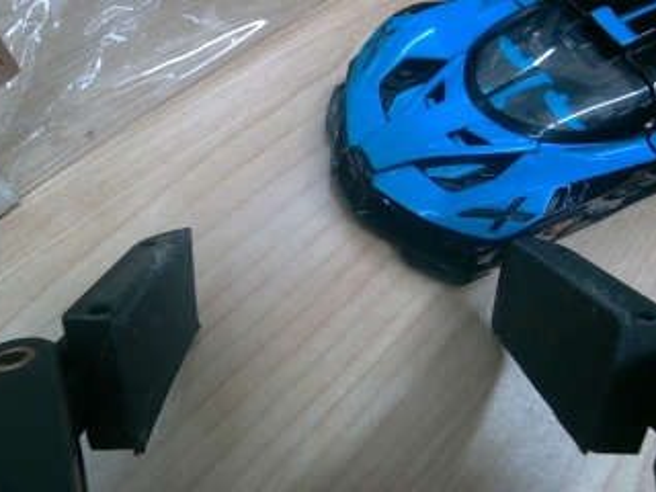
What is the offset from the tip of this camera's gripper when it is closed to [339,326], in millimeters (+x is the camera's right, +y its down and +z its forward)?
(-1, 12, -7)

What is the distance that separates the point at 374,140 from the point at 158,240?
5.2cm

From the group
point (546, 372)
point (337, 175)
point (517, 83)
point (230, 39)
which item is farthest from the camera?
point (230, 39)

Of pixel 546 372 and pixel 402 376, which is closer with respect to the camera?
pixel 546 372

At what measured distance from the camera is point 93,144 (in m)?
0.121

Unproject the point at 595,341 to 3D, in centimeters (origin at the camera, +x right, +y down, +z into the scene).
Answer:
(3.9, 1.4, 6.7)

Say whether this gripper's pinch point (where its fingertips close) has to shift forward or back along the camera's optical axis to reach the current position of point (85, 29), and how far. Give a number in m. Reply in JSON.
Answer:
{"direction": "forward", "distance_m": 0.024}

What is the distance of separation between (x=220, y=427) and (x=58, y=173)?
0.080m

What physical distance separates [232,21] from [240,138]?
0.047 m

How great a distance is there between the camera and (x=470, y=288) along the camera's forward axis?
11.3 cm

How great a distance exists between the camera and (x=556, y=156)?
0.103m

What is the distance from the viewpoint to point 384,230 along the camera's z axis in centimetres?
11.3

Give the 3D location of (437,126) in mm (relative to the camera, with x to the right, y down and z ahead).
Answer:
(24, -26, 99)

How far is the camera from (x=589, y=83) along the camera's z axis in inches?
4.03

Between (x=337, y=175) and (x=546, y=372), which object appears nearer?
(x=546, y=372)

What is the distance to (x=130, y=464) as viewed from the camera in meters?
0.091

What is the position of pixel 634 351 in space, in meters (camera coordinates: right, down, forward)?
(0.042, 0.014, 0.062)

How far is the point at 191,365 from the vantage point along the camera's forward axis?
0.328 feet

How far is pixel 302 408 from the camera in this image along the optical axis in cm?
9.9

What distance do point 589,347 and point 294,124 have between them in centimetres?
9.3

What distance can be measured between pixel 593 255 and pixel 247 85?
108 mm

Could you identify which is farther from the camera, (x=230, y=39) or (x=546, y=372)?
(x=230, y=39)

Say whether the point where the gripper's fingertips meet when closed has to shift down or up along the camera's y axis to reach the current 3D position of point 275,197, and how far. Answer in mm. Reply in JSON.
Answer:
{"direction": "up", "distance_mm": 20}

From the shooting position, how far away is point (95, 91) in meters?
0.129

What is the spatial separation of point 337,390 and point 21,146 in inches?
4.23

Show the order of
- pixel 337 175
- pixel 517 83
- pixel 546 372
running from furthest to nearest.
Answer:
pixel 337 175 → pixel 517 83 → pixel 546 372

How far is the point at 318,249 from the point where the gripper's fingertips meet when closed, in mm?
9
